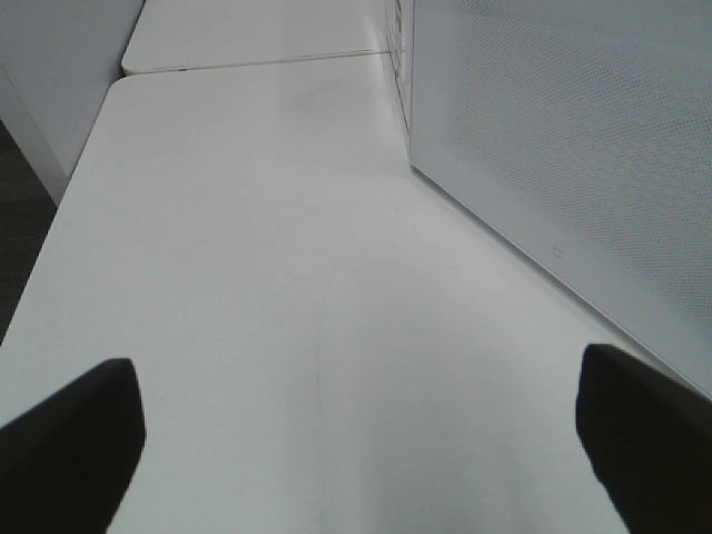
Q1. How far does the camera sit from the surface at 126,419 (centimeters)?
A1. I'd estimate 11.3 cm.

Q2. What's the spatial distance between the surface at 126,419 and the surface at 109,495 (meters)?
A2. Roughly 0.014 m in a straight line.

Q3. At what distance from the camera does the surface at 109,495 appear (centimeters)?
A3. Looks like 10.6 cm.

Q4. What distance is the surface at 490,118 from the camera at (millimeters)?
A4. It's roughly 415 mm from the lens.

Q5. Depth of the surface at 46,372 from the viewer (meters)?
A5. Looks like 0.418 m.

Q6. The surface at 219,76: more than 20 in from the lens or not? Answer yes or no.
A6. Yes.

